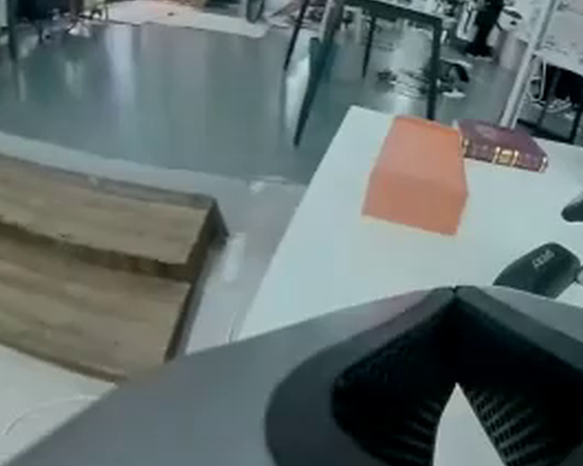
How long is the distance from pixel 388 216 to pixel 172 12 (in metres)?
4.223

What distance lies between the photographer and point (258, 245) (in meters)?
1.414

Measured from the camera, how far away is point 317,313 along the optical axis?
367 millimetres

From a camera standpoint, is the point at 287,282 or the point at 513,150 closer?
the point at 287,282

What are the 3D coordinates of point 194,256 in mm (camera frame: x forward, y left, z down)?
(1241, 326, 83)

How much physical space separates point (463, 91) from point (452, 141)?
269.4 cm

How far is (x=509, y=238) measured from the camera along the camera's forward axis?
1.498ft

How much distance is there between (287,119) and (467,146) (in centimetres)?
142.0

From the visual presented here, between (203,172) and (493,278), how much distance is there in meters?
1.311

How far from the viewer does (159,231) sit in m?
1.255

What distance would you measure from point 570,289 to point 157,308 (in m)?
1.117

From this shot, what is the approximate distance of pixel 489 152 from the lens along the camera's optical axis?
24.62 inches

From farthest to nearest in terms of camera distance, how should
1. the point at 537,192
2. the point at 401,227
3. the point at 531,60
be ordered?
the point at 531,60 → the point at 537,192 → the point at 401,227

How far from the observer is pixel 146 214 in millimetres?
1307

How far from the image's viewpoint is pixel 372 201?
18.65 inches

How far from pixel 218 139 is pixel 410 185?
141.5 cm

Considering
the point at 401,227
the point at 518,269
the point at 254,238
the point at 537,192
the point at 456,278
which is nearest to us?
the point at 518,269

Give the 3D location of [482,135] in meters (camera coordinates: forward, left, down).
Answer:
(0.659, -0.432, -0.214)

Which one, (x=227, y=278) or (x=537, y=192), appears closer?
(x=537, y=192)

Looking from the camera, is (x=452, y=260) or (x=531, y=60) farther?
(x=531, y=60)

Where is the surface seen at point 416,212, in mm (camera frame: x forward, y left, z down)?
(461, -175, -25)

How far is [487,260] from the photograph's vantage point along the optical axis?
0.423 metres

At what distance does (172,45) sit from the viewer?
271.1cm
